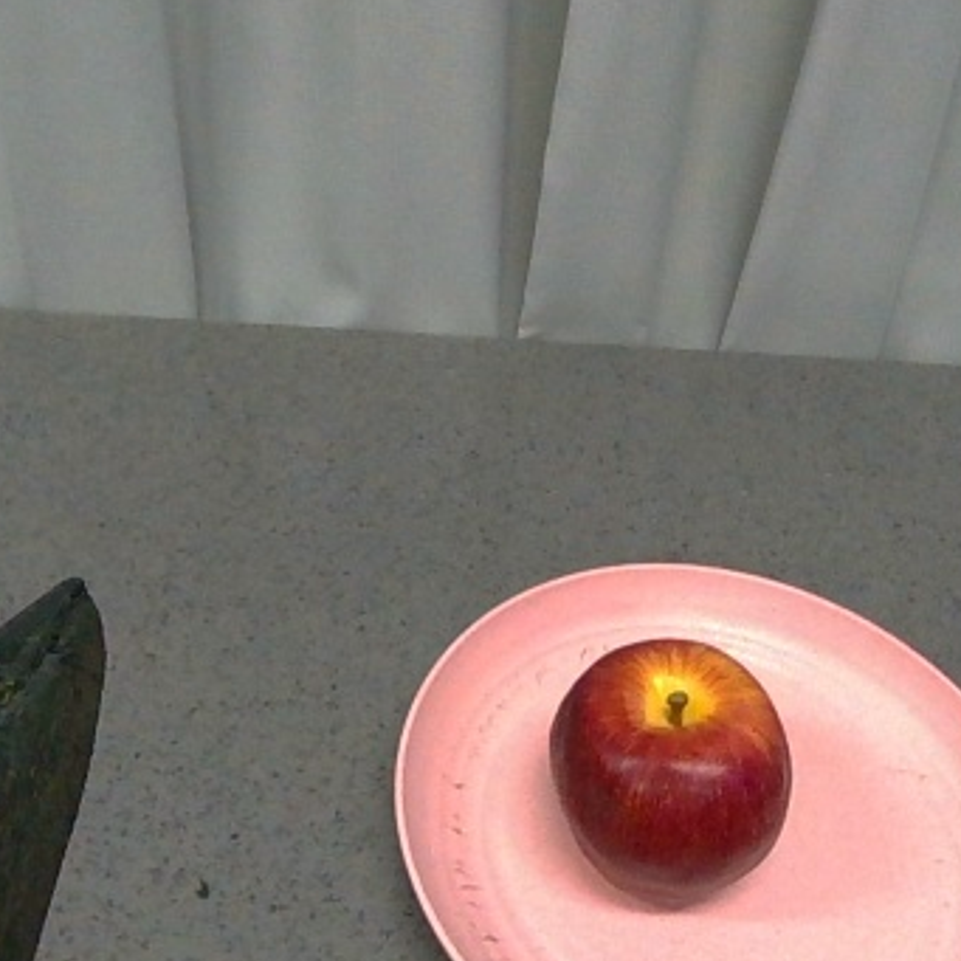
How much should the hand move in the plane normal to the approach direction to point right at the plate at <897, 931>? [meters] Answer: right by 0.139 m, then down by 0.271 m
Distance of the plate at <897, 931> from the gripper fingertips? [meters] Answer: about 0.343 m
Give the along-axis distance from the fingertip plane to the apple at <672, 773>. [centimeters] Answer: about 16.3 cm
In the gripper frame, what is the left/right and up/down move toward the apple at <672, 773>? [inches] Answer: right by 2.2 in, then down by 7.9 in
